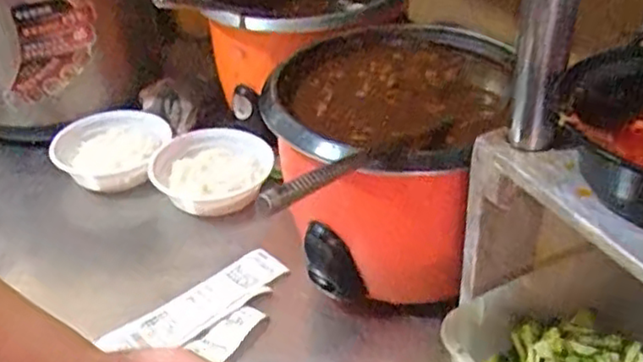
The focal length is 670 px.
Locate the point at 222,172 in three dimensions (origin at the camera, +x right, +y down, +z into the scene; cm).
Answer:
(-13.3, -1.1, 90.1)

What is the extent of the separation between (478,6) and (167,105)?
1.657 feet

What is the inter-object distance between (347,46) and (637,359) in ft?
1.48

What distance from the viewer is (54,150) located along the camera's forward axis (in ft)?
3.08

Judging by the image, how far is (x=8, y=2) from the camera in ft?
2.89

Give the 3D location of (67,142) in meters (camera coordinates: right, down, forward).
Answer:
(-0.360, -0.055, 0.948)

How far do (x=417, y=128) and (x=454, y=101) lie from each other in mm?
61

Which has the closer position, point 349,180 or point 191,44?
point 349,180

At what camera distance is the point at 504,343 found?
0.65 meters

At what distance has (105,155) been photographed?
37.03 inches

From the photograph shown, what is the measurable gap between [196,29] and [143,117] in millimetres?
279

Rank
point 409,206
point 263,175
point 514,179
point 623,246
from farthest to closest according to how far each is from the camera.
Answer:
1. point 263,175
2. point 409,206
3. point 514,179
4. point 623,246

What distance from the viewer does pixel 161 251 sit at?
859 mm

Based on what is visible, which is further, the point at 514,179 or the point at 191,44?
the point at 191,44

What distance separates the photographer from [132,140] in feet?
3.18

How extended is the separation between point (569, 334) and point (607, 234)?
24.4 cm

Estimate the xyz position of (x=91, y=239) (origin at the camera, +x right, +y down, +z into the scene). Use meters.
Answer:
(-0.303, 0.078, 0.883)

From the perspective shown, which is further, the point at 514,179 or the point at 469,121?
the point at 469,121

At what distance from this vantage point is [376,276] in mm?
687

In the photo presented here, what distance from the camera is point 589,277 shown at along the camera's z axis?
0.63 metres

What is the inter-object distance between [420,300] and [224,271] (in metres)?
0.24

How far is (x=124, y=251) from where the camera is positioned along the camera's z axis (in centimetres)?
87.0

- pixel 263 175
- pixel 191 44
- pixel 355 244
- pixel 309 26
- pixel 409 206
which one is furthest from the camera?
pixel 191 44
